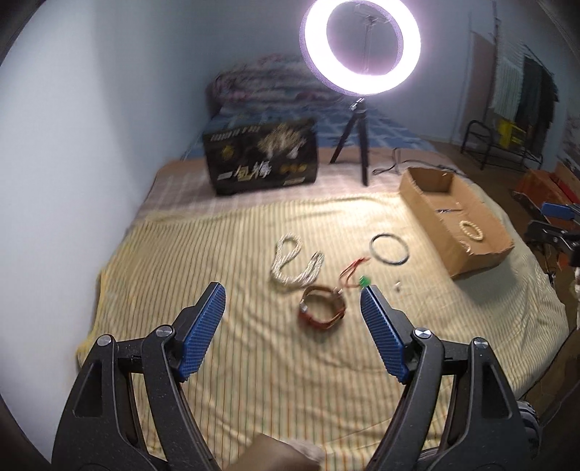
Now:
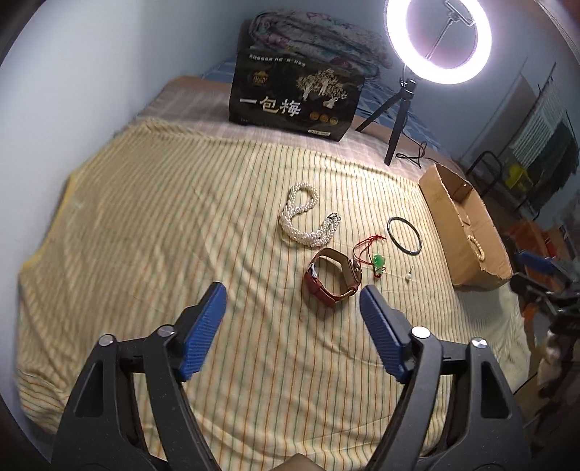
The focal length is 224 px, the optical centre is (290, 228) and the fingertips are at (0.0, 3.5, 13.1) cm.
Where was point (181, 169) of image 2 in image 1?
[186, 251]
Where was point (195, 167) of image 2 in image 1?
[197, 246]
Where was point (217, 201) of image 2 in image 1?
[220, 270]
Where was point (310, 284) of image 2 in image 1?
[305, 317]
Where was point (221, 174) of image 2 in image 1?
[218, 247]
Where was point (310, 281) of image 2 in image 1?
[304, 314]
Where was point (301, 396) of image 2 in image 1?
[313, 406]
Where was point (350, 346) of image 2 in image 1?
[350, 359]
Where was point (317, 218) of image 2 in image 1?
[303, 261]
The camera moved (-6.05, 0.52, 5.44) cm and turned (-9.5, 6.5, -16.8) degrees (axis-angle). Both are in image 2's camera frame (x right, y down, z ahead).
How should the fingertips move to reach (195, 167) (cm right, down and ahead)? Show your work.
Match in image 1: (197, 246)
Lens distortion: small
With the camera's turn undone = (197, 246) rotated by (9.5, -6.5, 16.8) degrees = (169, 176)
Parallax in x = 169 - 195 = -26 px
Pixels from centre = 169 - 290 = -121 px
Depth = (focal length * move right - pixels from centre * move ahead) / parallax = (224 * (-6.05) - (-121) * 5.44) / (-26) = (-1355.2 - (-658.24)) / (-26) = -696.96 / (-26) = 26.8 cm
Right of the camera ≈ -12.5 cm
Down from the camera ≈ -8.0 cm
Offset = (right, down, depth) - fingertips = (-12.5, -8.0, 26.8) - (0.0, 3.5, 13.1) = (-12.5, -11.5, 13.7) cm
Between the fingers? no
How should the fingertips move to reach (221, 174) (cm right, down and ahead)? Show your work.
Match in image 1: (218, 247)
Lens distortion: small
With the camera's turn undone = (218, 247) rotated by (9.5, -6.5, 16.8) degrees = (191, 184)
Parallax in x = 191 - 221 = -30 px
Pixels from centre = 191 - 290 = -99 px
Depth = (focal length * move right - pixels from centre * move ahead) / parallax = (224 * (-6.05) - (-99) * 5.44) / (-30) = (-1355.2 - (-538.56)) / (-30) = -816.64 / (-30) = 27.2 cm
Right of the camera ≈ -8.8 cm
Down from the camera ≈ -6.9 cm
Offset = (right, down, depth) - fingertips = (-8.8, -6.9, 27.2) - (0.0, 3.5, 13.1) = (-8.8, -10.4, 14.1) cm
Between the fingers? no
